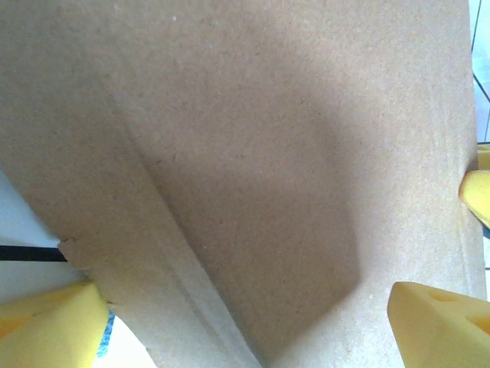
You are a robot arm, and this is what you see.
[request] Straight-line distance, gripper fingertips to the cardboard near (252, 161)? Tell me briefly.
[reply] Estimated at 4.8cm.
